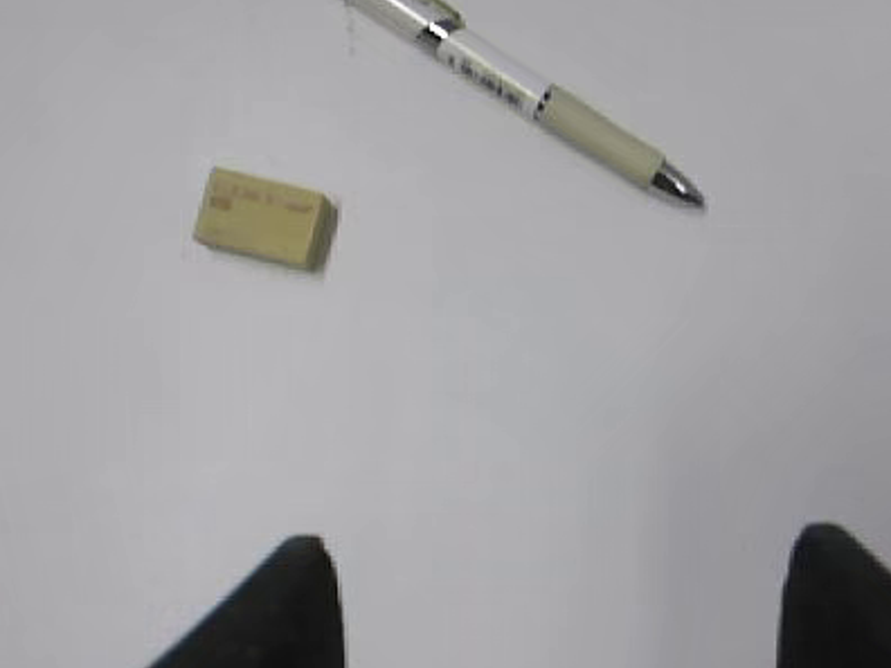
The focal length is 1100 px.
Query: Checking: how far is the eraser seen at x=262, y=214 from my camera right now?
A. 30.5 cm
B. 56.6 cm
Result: A
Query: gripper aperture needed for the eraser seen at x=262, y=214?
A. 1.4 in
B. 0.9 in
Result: B
